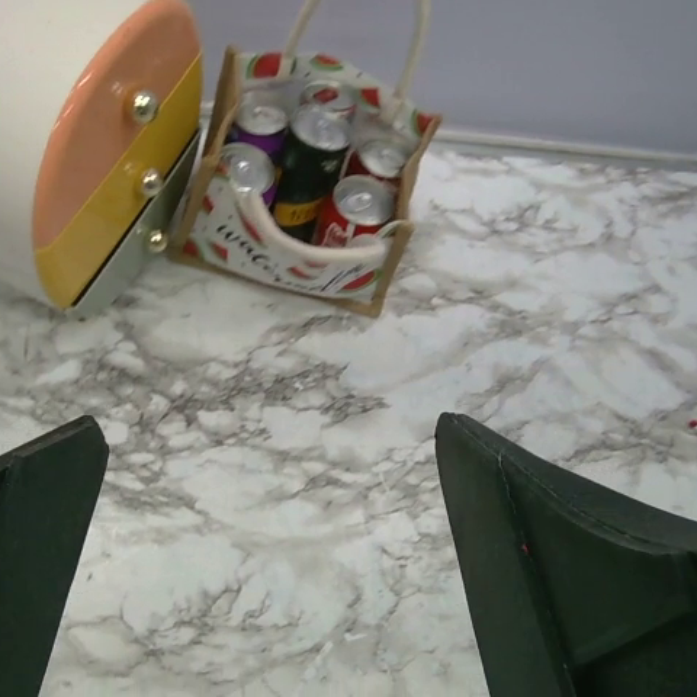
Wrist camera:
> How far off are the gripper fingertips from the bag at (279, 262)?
Around 0.341 m
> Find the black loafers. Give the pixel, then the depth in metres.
I don't see the black loafers anywhere in the frame.
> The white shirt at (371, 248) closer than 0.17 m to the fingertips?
The camera can't see the white shirt from here.
